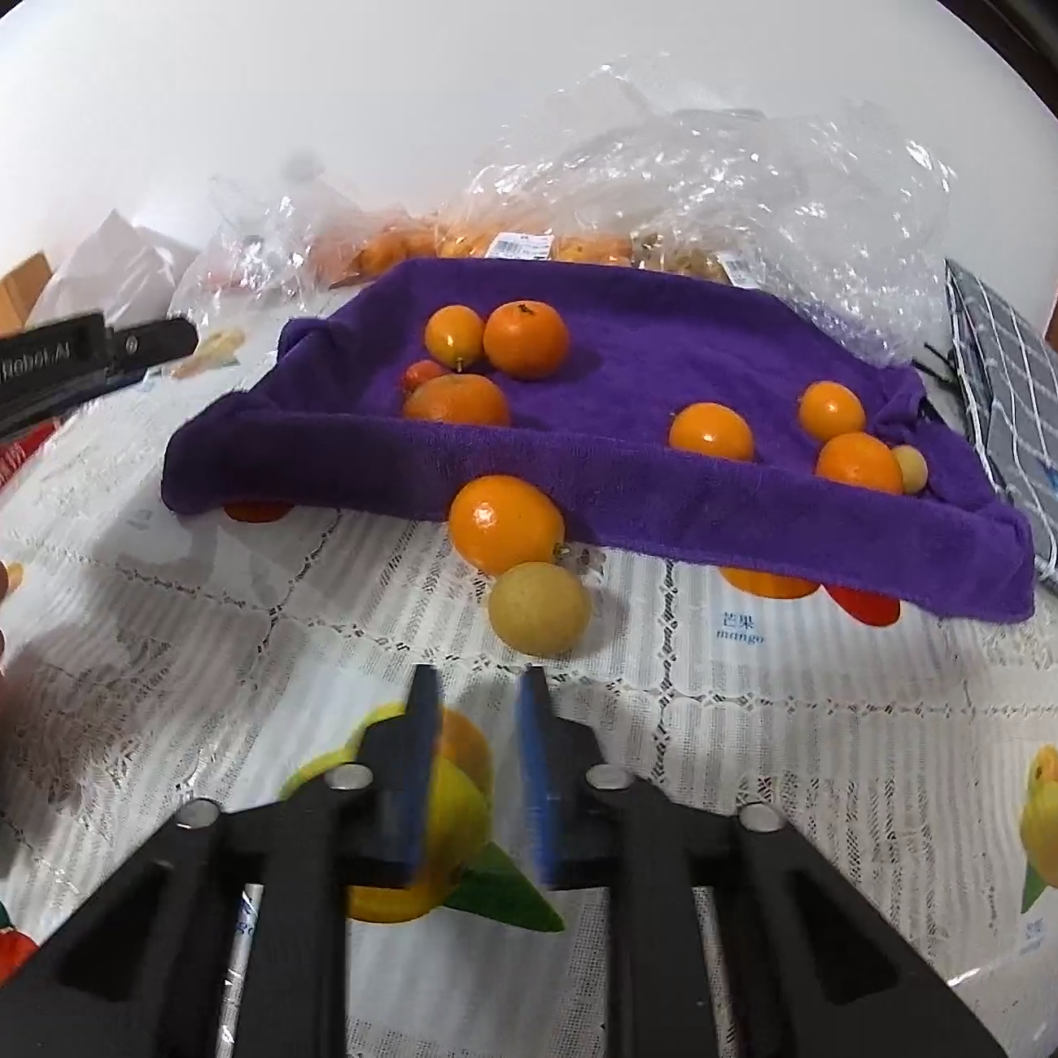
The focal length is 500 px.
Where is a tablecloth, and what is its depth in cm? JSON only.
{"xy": [159, 618], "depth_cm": 15.9}
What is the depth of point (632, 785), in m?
0.074
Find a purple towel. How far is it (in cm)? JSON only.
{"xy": [631, 481], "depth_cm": 15.0}
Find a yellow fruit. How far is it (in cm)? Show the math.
Position in the image: (539, 609)
Edges: (492, 586), (584, 632)
Apparent span = √((584 - 492)² + (632 - 586)²) = 103 px
Physical span ≈ 2.8 cm
Depth = focal length · physical span / apparent span = 500 · 2.8 / 103 = 13.6 cm
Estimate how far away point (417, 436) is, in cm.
16.2
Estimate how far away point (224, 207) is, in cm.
27.2
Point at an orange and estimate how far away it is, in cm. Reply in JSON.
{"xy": [506, 523], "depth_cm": 14.7}
